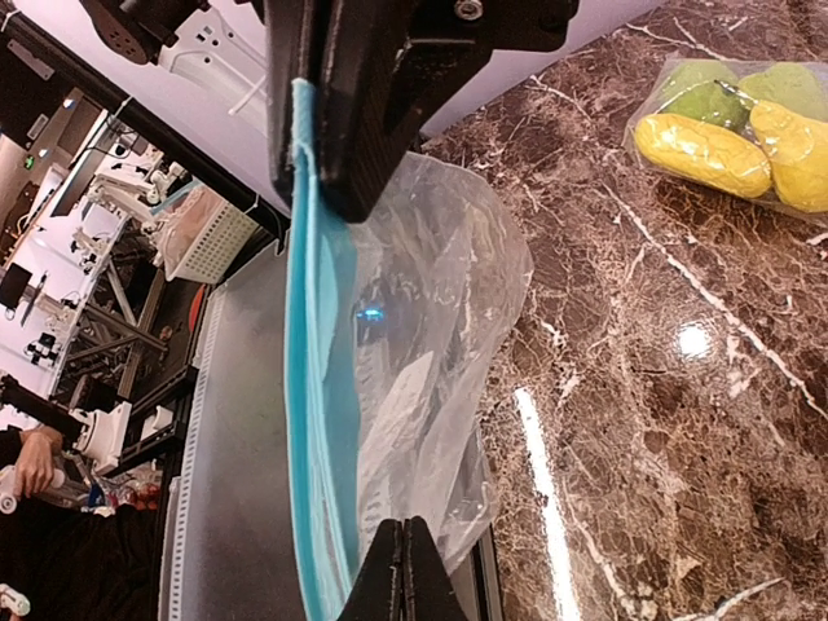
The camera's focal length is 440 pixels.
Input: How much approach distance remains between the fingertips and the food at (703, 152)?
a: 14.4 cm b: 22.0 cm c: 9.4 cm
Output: b: 22.0 cm
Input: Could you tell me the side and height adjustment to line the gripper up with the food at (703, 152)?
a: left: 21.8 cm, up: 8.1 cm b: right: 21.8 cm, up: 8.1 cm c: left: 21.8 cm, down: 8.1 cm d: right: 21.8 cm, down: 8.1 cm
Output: b: right: 21.8 cm, up: 8.1 cm
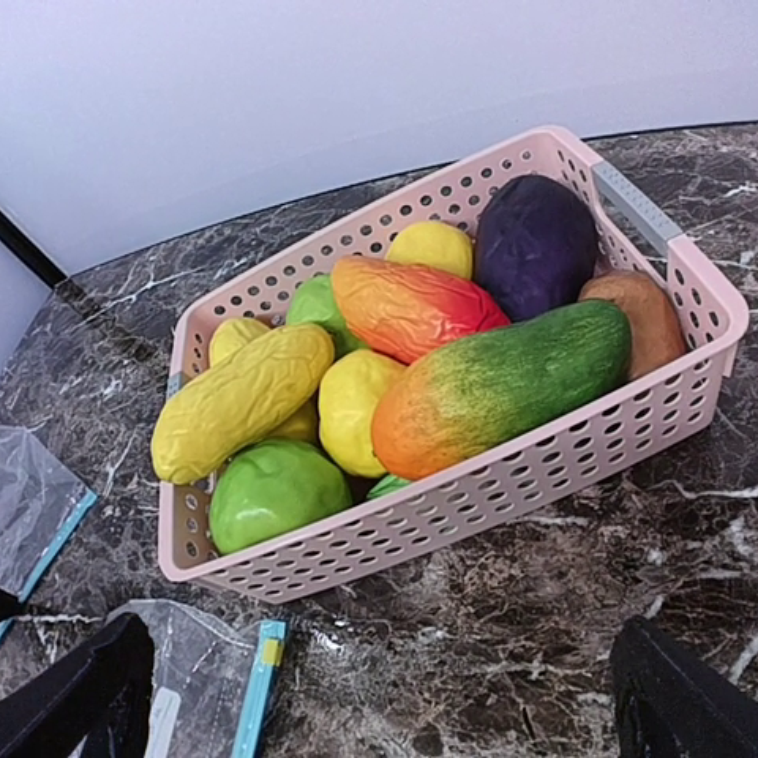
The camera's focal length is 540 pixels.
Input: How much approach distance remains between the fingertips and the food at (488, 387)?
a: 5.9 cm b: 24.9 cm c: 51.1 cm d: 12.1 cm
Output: d: 12.1 cm
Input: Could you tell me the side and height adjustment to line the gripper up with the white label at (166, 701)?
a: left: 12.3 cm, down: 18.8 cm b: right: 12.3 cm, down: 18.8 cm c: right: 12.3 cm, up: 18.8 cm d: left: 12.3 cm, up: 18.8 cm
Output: a: left: 12.3 cm, down: 18.8 cm
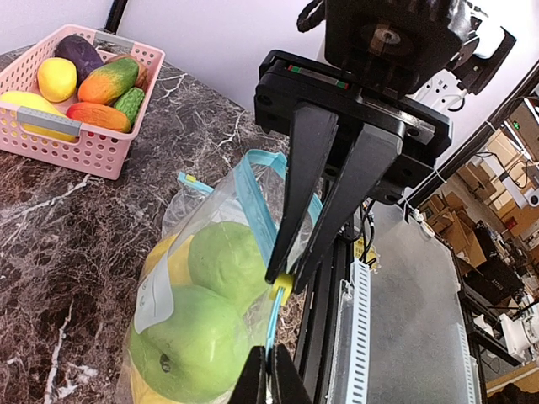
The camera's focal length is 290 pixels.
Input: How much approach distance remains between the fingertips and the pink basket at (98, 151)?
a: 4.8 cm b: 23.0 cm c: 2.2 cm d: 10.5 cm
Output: b: 23.0 cm
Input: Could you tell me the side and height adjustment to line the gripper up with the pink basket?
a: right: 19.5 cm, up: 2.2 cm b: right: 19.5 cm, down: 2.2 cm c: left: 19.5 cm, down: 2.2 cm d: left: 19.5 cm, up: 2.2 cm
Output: d: left: 19.5 cm, up: 2.2 cm
